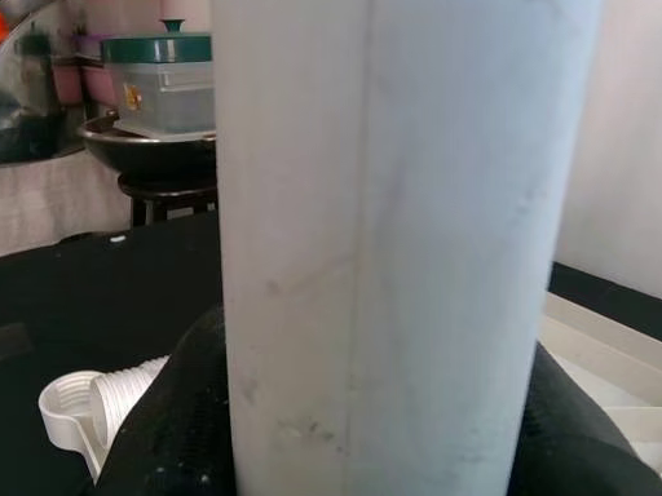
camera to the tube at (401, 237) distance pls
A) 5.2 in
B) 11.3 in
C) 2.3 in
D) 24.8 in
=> C
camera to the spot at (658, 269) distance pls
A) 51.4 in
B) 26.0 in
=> B
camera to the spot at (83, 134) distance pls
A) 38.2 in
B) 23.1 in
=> A
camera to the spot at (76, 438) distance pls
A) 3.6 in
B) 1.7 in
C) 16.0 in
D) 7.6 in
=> C
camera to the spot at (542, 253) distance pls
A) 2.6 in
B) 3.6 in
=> A
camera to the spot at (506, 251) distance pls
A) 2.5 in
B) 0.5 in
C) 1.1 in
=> A
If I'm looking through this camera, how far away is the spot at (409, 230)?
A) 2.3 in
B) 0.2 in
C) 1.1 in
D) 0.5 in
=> A
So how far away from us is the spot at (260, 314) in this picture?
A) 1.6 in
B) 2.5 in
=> B
